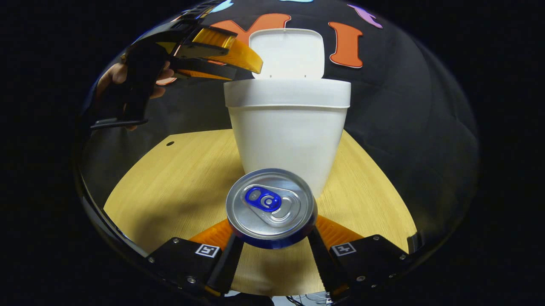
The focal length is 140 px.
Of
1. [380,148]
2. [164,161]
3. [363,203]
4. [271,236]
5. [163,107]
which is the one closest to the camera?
[271,236]

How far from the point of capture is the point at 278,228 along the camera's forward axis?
0.080 meters

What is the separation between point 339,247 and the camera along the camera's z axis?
62 mm

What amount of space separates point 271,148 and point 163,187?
0.330 m

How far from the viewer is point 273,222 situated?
0.083 m

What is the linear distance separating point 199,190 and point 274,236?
0.876 ft

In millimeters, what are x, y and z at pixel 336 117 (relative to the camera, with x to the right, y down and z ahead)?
(82, -57, 157)

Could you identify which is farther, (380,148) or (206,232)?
(380,148)

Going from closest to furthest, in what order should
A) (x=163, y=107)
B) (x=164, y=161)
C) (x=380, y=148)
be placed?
(x=164, y=161) → (x=163, y=107) → (x=380, y=148)

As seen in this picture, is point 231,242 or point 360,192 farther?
point 360,192

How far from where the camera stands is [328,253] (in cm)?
6.3

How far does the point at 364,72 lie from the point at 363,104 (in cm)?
16.1

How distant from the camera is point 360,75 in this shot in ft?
1.130

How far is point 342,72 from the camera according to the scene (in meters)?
0.356

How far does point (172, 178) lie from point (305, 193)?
37.7 centimetres

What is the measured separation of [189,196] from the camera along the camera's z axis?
0.258 metres

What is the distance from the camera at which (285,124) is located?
6.40 inches

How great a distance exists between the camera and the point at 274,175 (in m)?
0.107

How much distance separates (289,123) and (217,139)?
0.404 m

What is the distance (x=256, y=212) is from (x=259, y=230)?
0.62 inches

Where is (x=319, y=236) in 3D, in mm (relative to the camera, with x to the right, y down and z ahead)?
(37, 74, 89)

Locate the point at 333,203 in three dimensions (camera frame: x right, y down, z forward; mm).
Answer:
(121, 107, 243)

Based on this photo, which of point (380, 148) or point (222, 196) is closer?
point (222, 196)
